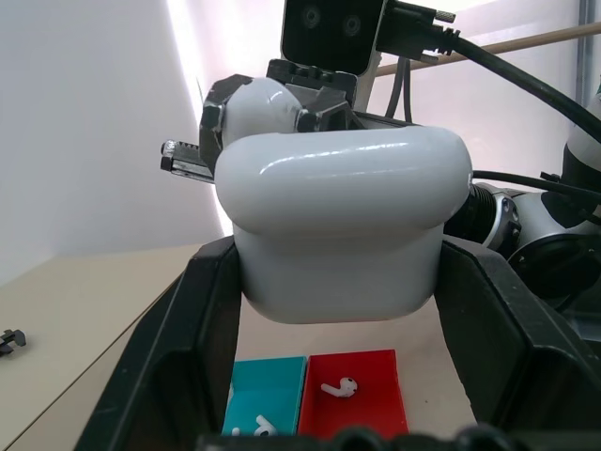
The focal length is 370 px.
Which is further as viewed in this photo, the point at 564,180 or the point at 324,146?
the point at 564,180

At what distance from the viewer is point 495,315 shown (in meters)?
0.07

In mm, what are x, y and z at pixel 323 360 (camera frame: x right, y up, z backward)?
(21, -107, -304)

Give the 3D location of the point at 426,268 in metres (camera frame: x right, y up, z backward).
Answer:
(0.030, -0.009, -0.088)

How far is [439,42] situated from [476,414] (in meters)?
0.15

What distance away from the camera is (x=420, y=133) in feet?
0.24

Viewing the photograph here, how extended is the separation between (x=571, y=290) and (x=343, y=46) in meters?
0.24

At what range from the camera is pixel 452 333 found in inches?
3.36

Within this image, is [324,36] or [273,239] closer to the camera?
[273,239]

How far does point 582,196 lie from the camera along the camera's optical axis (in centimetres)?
23.7

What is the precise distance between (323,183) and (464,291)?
3.9 cm

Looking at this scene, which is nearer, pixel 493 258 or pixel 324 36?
pixel 493 258

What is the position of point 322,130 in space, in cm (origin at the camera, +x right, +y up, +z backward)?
(0.6, 2.7, -9.9)

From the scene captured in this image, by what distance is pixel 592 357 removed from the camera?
0.06 m

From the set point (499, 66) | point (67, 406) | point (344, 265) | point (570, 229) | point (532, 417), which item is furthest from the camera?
point (67, 406)

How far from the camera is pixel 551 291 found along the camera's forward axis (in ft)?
0.87

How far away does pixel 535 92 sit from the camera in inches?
5.79

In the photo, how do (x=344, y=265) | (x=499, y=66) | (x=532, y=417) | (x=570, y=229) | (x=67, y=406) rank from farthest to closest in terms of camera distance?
(x=67, y=406) > (x=570, y=229) > (x=499, y=66) > (x=344, y=265) > (x=532, y=417)

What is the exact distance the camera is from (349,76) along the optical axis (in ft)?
0.49

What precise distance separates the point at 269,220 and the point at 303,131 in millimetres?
35

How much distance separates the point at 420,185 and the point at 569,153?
0.852 feet

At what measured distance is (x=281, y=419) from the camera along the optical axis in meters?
0.28

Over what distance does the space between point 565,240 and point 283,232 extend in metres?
0.25
